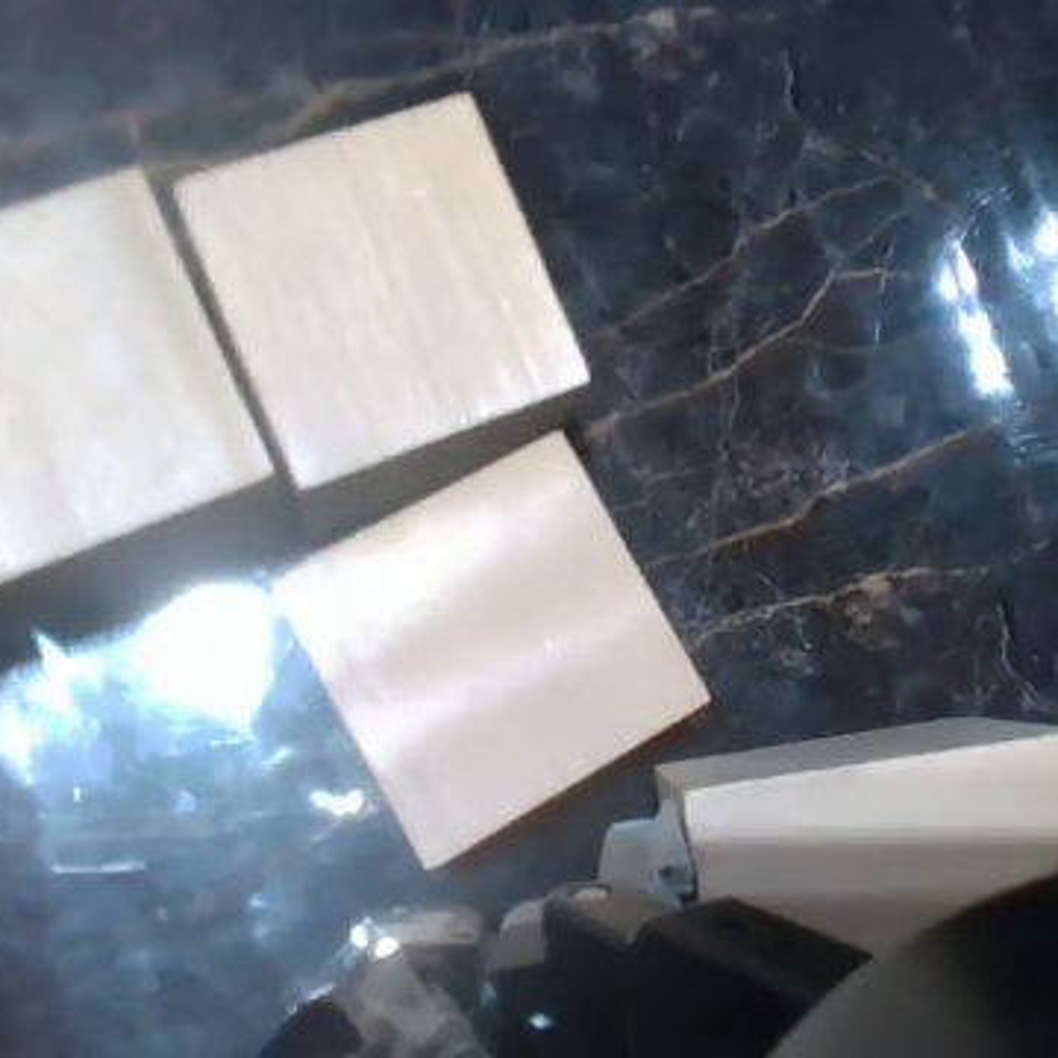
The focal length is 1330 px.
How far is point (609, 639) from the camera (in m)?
0.246
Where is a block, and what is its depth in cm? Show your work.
Pixel: (477, 618)
Edges: (349, 726), (634, 567)
Size in the image = sqrt((634 - 349)^2 + (726 - 567)^2) = 326 px
Real size: about 5.9 cm
Depth = focal length * real size / size in the image = 1330 * 5.9 / 326 = 24.1 cm
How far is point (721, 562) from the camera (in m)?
0.312
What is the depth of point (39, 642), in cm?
27.9
